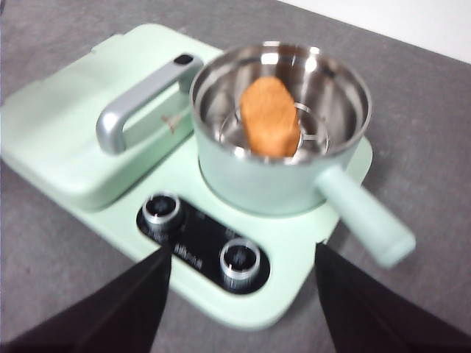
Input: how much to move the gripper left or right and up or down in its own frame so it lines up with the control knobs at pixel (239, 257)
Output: left: 0.002 m, down: 0.088 m
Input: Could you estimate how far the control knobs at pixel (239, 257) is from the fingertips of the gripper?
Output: approx. 0.151 m
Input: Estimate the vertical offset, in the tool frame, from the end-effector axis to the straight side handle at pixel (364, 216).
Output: down: 0.043 m
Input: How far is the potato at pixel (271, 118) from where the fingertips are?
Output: approx. 0.177 m
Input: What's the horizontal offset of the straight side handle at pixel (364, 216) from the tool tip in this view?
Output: right: 0.089 m
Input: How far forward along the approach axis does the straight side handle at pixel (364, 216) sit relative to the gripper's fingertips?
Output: approx. 0.111 m
